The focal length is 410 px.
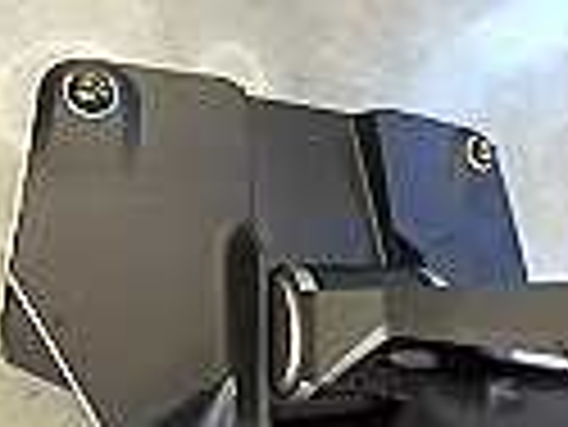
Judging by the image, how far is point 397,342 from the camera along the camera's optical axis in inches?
12.10

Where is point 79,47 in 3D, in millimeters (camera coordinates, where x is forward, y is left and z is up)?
(738, 363, 295)

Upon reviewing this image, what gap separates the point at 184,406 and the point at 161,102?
416mm

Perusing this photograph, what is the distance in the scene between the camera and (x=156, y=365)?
0.39m

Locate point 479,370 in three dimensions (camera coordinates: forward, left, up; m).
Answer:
(0.303, -0.145, -0.117)

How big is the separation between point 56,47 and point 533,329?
2.673 ft

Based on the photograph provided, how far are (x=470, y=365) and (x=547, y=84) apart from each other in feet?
3.98

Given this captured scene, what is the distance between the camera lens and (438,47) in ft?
3.50

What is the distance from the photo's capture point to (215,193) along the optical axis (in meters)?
0.46

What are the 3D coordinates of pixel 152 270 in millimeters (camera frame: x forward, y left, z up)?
(412, 131, -56)

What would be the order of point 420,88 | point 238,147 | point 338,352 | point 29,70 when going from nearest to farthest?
point 338,352
point 238,147
point 29,70
point 420,88

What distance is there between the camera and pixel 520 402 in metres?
0.23

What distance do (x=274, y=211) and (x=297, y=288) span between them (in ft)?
0.54

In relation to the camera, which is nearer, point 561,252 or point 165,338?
point 165,338

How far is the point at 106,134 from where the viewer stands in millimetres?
434

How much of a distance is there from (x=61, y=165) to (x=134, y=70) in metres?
0.14

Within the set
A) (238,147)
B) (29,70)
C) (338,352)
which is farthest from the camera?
(29,70)

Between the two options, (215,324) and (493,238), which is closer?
(215,324)

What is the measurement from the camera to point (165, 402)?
380mm

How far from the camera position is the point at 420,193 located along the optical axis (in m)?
0.57

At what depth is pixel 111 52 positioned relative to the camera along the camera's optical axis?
0.76 m

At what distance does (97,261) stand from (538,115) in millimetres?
1234

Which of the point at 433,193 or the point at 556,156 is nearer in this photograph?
the point at 433,193
